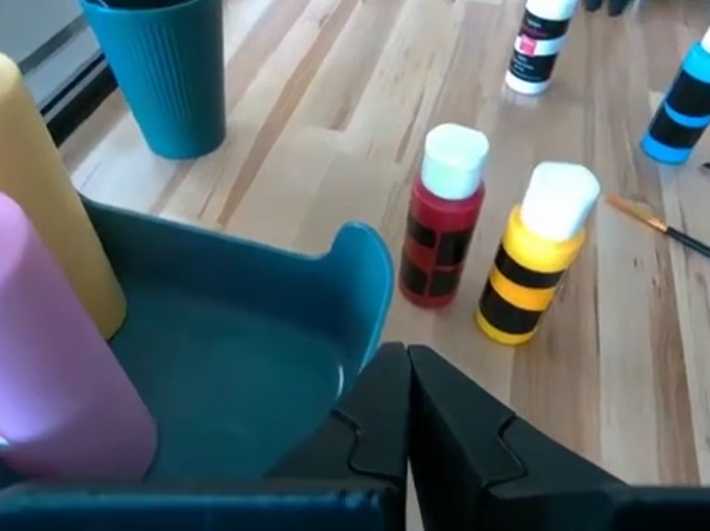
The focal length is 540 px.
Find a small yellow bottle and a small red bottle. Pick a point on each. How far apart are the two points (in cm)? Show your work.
Small yellow bottle: pixel (545, 222), depth ≈ 22.1 cm
Small red bottle: pixel (448, 187), depth ≈ 23.5 cm
Gap across the image ≈ 4.1 cm
Depth gap = 23.5 − 22.1 = 1.4 cm
Straight-line distance = √(gap across the image² + depth gap²) = √(4.1² + 1.4²) = 4.3 cm
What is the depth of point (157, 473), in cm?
23.4
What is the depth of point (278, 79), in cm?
43.5
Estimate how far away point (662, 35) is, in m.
0.50
